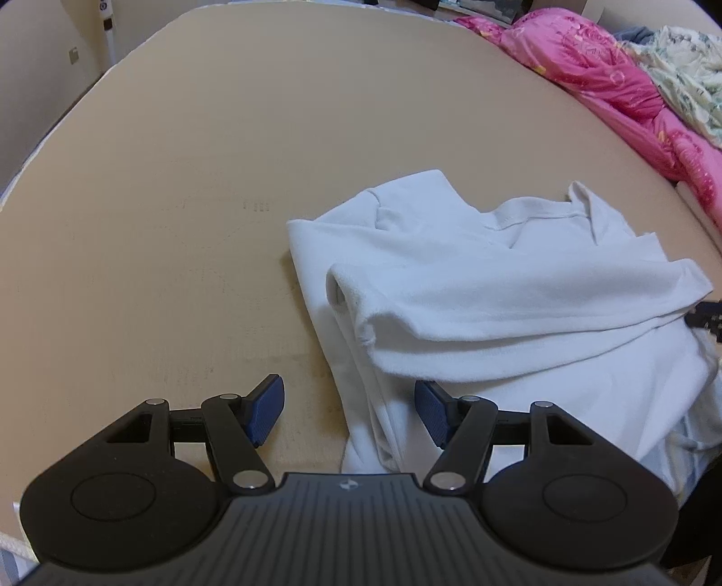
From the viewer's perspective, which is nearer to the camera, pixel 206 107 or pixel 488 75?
pixel 206 107

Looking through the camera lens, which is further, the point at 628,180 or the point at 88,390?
the point at 628,180

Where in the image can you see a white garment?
[519,289]

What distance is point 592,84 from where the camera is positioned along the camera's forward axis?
2.344 ft

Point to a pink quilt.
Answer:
(600, 77)

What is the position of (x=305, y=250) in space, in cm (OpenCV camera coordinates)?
(-2.8, -3.1, 20.3)

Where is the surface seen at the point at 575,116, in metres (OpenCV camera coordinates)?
(0.604, -0.500, 0.651)

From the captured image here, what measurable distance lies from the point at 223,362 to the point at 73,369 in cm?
11.4

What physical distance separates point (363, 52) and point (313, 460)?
0.72 meters

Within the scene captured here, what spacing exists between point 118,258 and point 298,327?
0.16m

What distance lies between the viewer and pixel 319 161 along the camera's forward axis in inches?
12.34

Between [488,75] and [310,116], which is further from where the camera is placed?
[488,75]

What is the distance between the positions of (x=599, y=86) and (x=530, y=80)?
291 mm

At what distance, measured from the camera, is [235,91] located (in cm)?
39.0

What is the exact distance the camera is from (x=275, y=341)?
207 mm

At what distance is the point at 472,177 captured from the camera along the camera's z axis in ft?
1.13

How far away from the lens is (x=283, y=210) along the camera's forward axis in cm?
26.9

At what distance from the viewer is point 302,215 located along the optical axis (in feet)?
0.88

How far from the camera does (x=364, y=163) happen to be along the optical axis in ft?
1.06
